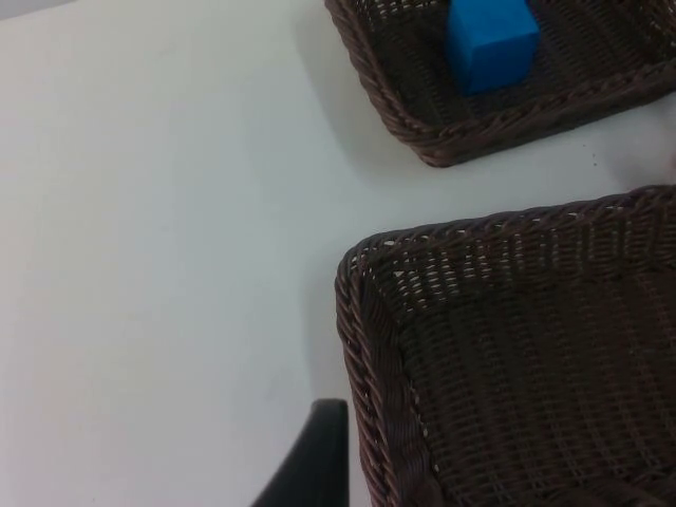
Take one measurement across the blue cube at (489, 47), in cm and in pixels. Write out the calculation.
True size ≈ 6.7 cm
Opposite edges: (446, 47), (536, 47)
Size in pixels = 536 - 446 = 90 px
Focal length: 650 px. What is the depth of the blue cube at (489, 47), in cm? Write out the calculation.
Distance = focal length · true size / size in pixels = 650 · 6.7 / 90 = 48.4 cm
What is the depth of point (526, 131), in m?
0.46
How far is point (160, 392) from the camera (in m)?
0.42
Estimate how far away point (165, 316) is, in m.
0.44
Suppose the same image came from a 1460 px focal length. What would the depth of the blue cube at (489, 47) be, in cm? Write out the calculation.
Distance = focal length · true size / size in pixels = 1460 · 6.7 / 90 = 108.7 cm
